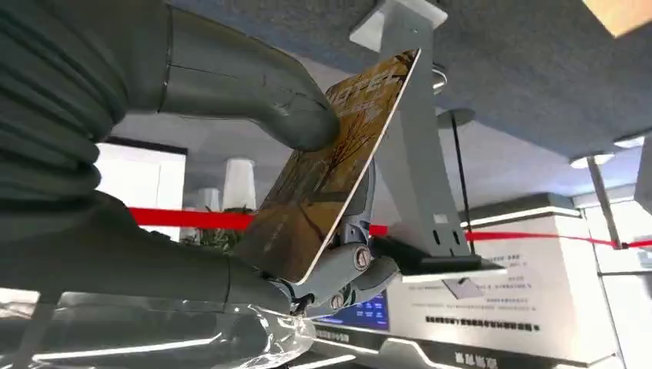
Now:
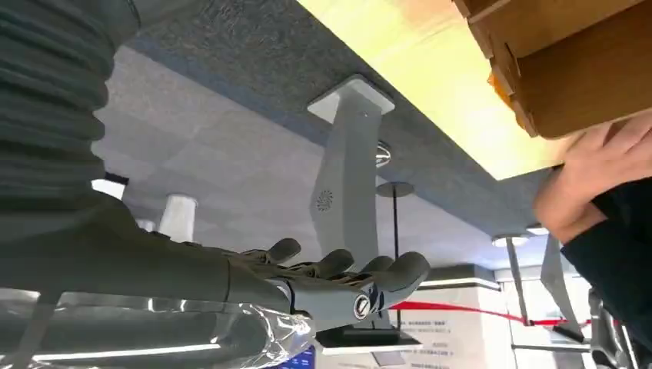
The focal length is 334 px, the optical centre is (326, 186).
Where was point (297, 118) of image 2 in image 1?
[341, 52]
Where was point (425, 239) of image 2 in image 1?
[493, 170]
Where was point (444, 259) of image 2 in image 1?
[514, 190]
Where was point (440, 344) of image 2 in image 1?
[516, 278]
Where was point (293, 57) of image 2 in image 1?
out of view
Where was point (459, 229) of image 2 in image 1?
[530, 154]
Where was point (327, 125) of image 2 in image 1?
[374, 55]
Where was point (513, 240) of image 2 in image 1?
[596, 158]
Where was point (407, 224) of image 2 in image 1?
[470, 157]
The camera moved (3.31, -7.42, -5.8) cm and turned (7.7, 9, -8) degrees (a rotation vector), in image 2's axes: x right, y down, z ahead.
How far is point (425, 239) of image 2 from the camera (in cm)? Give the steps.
In image 1: (493, 170)
Lens distortion: small
Corrected for the turn = (493, 170) rotated by (-7.7, -9, 8) degrees = (430, 233)
Shift in y = 233 - 239 = -6 px, too small to triangulate
Depth by eye: about 380.0 cm
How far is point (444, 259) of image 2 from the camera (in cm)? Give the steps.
In image 1: (514, 190)
Lens distortion: small
Corrected for the turn = (514, 190) rotated by (-7.7, -9, 8) degrees = (447, 255)
Shift in y = 255 - 259 = -4 px, too small to triangulate
Depth by eye: about 481.2 cm
